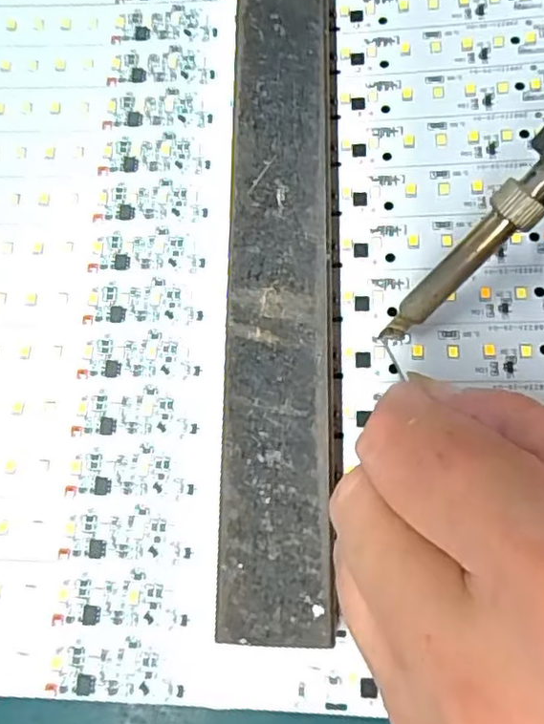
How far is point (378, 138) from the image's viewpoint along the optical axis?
0.19 m

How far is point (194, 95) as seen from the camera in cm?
19.8

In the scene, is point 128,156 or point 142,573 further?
point 128,156

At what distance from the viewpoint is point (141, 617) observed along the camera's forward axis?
0.17m

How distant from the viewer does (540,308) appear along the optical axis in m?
0.17

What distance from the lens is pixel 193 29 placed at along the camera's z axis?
203 mm

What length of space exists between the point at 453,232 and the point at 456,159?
0.081ft

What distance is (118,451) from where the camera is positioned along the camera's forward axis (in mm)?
179

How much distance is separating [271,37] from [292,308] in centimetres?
9.0

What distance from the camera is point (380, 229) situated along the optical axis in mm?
183

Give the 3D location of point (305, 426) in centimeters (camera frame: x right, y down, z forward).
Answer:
(0.9, 1.7, 16.0)

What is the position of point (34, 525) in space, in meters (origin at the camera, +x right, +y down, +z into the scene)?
(-0.069, 0.047, 0.178)

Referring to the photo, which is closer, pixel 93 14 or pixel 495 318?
pixel 495 318

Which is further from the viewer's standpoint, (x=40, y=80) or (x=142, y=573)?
(x=40, y=80)

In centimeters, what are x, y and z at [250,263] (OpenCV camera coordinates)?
(-0.6, -2.9, 16.9)

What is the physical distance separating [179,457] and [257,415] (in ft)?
0.10

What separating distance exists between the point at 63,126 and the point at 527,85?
0.15 m

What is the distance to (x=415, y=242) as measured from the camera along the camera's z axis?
0.18 m

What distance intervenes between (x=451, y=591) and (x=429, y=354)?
8.5 cm

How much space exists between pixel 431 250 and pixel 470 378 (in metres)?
0.04

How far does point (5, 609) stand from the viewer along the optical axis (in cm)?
17.4
